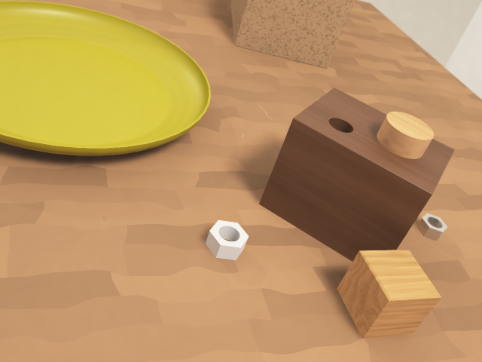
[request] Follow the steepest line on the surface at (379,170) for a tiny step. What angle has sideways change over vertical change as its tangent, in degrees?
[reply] 1
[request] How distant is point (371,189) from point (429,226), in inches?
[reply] 3.4
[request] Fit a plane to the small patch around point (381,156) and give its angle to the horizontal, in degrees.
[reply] 0
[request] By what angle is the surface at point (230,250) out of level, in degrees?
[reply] 89
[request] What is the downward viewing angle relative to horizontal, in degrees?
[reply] 36
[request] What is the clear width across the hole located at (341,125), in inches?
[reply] 0.6
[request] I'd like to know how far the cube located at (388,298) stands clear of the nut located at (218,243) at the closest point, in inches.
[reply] 2.2
